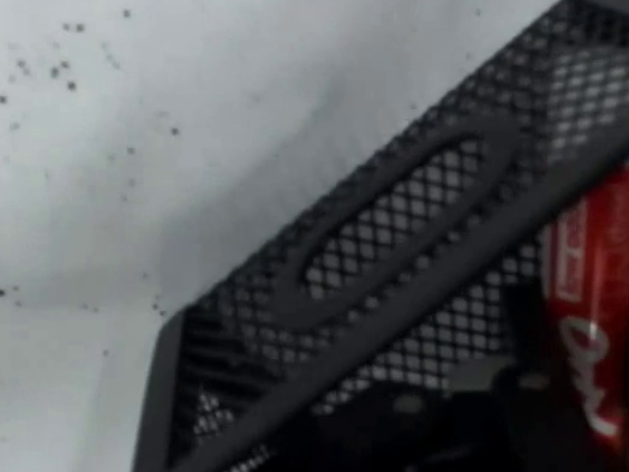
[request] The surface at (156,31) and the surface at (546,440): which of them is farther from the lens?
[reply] The surface at (156,31)
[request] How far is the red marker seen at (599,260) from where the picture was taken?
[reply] 5.4 inches
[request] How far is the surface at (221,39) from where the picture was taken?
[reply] 5.6 inches
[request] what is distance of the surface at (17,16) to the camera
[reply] 5.5 inches
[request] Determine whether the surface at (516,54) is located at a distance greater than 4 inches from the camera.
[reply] Yes
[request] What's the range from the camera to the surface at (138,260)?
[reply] 6.1 inches
